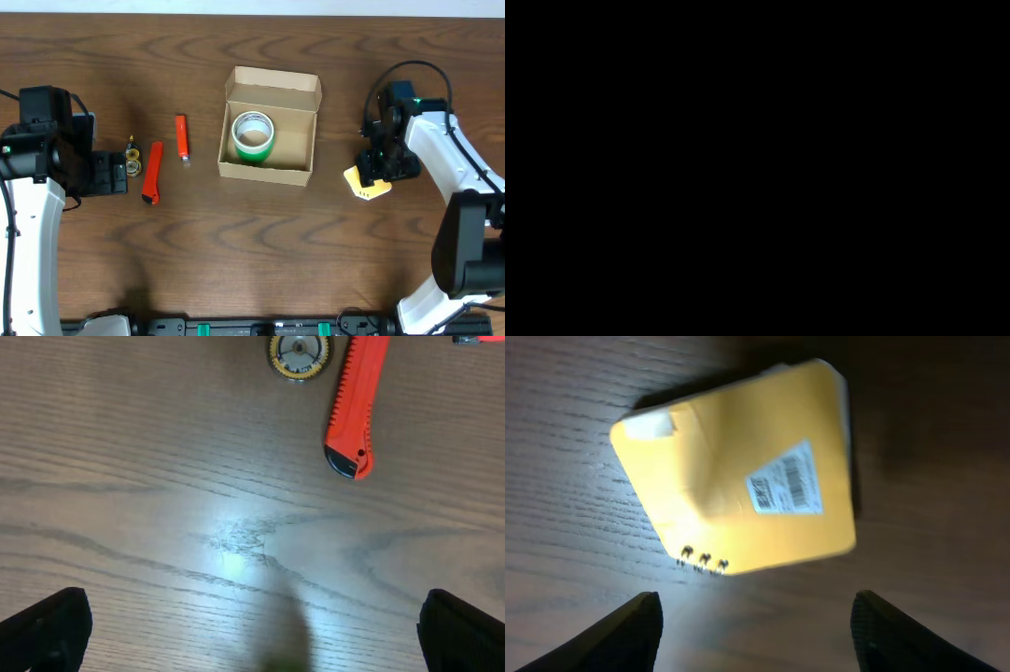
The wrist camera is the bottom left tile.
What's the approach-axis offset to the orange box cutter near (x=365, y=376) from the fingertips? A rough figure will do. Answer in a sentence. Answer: In the gripper's forward direction, the gap from the tips to the orange box cutter near (x=365, y=376) measures 18 cm.
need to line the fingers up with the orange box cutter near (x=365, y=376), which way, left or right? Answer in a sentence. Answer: From the hand's current position, the orange box cutter near (x=365, y=376) is to the right.
